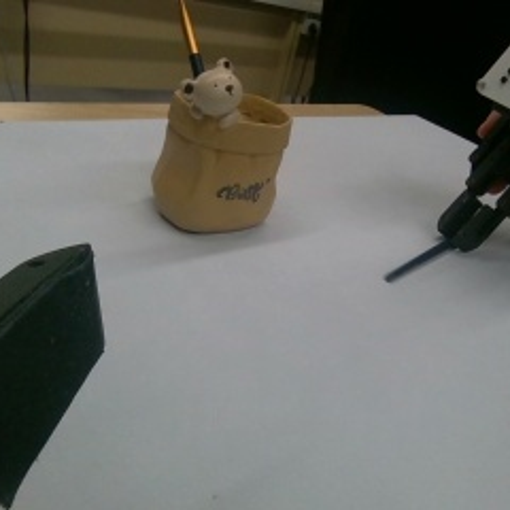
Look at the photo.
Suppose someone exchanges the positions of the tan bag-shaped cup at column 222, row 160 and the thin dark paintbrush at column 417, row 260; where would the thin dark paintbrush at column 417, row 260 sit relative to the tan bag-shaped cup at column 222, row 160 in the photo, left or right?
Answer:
Left
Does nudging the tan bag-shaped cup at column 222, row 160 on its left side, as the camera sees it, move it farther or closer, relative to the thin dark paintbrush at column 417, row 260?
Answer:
Closer
